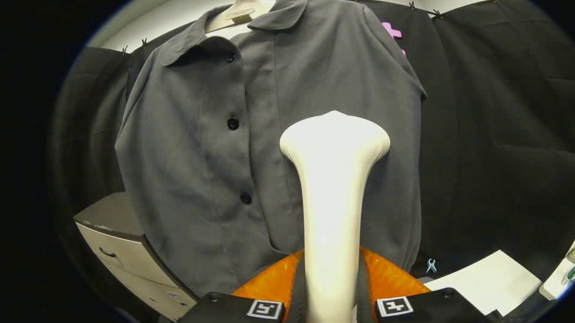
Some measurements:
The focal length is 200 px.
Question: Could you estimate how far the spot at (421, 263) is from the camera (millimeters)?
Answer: 1038

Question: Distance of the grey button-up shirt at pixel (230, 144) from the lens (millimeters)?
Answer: 248

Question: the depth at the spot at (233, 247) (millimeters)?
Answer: 268

